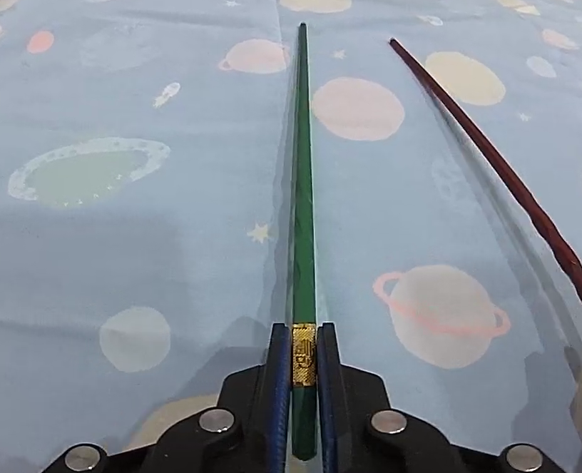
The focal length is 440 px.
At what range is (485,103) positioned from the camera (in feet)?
0.735

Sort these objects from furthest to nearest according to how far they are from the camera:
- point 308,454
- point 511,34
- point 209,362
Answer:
point 511,34, point 209,362, point 308,454

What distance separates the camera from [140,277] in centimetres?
14.8

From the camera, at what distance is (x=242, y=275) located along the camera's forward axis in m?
0.153

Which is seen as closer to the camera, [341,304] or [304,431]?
[304,431]

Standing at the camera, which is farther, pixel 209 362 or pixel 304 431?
pixel 209 362

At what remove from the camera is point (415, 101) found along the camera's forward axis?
216mm

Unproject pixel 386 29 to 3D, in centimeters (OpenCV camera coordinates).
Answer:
(6.1, -13.4, 25.7)

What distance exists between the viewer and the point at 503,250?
0.548 ft

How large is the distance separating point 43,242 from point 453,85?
22.4cm

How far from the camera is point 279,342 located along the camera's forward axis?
11.0cm

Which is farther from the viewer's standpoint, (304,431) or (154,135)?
(154,135)

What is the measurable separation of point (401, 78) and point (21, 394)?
23.4 centimetres

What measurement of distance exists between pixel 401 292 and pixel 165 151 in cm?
11.4

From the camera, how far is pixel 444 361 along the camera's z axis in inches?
5.47

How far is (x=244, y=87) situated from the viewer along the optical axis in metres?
0.212

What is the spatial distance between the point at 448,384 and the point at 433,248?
0.055 metres

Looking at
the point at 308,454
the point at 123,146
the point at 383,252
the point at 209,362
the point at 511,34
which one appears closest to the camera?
the point at 308,454

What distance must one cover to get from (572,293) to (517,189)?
0.170ft

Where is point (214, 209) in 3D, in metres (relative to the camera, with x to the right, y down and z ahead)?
(-0.030, -0.010, 0.168)

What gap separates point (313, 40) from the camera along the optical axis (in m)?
0.242

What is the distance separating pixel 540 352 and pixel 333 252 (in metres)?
0.089

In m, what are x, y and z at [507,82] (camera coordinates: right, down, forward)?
(0.137, -0.097, 0.241)
